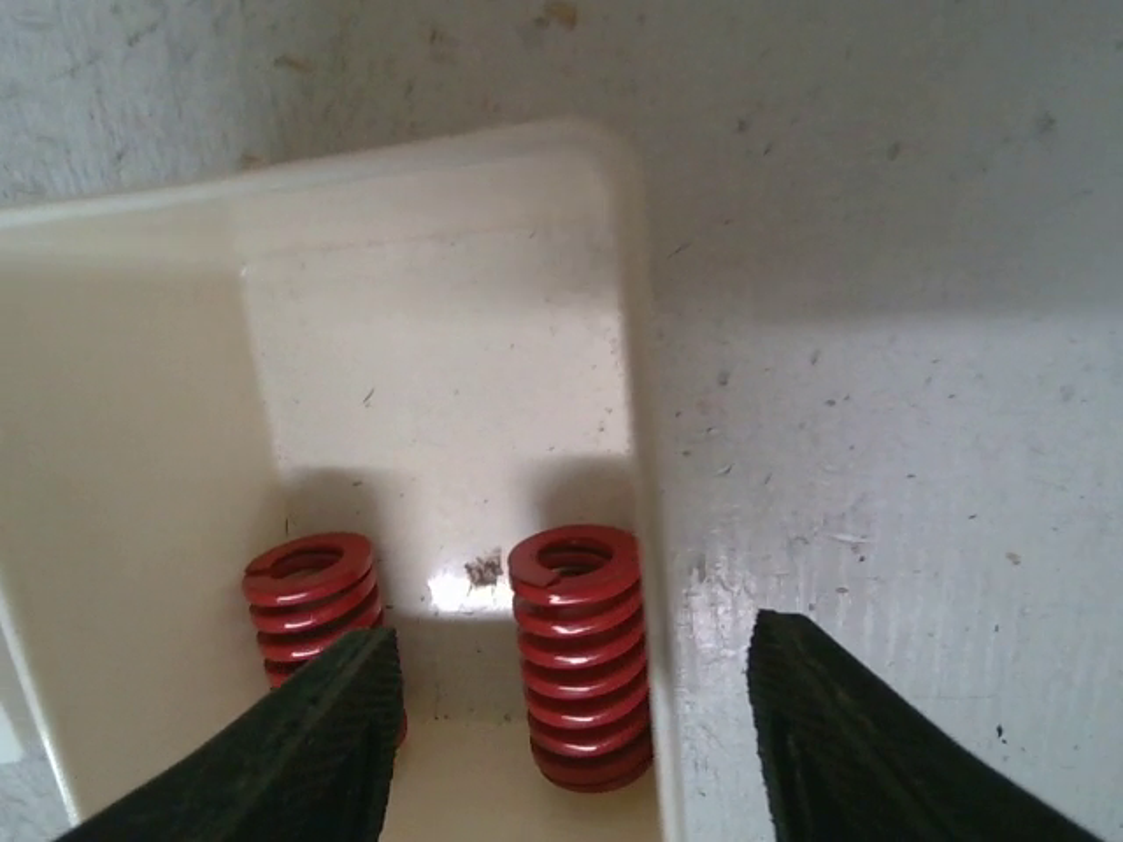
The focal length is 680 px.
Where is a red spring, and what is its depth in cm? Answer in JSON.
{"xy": [574, 574], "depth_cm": 14.9}
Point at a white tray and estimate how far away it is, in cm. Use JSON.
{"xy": [372, 342], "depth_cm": 16.0}
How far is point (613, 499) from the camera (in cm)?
16.0
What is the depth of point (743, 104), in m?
0.136
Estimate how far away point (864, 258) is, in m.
0.139
